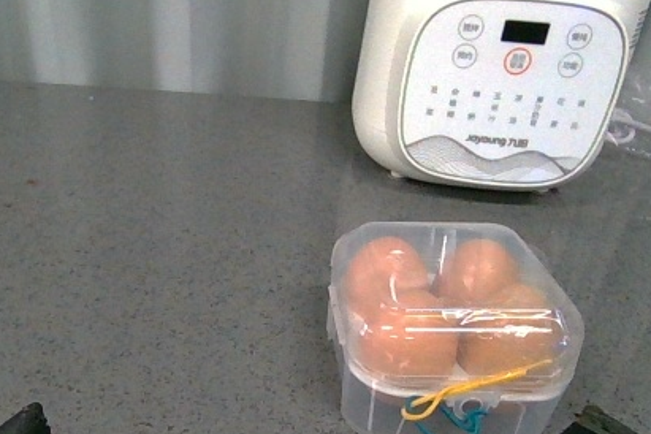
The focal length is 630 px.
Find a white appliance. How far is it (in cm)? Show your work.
Location: (506, 16)
Endpoints: (369, 11), (628, 56)
Apparent span = √((628 - 369)² + (56 - 11)²) = 263 px
True span ≈ 19.0 cm
Depth = focal length × true span / apparent span = 630 × 19.0 / 263 = 45.5 cm
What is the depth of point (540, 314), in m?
0.25
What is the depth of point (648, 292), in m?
0.41
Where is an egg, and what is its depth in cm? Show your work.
Location: (407, 338)
Endpoints: (358, 334), (456, 334)
Apparent span = 456 - 358 = 98 px
True span ≈ 3.9 cm
Depth = focal length × true span / apparent span = 630 × 3.9 / 98 = 25.1 cm
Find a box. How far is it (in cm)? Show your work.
Location: (453, 330)
Endpoints: (329, 333), (581, 337)
Apparent span = √((581 - 329)² + (337 - 333)²) = 252 px
True span ≈ 10.5 cm
Depth = focal length × true span / apparent span = 630 × 10.5 / 252 = 26.2 cm
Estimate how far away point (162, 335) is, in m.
0.34
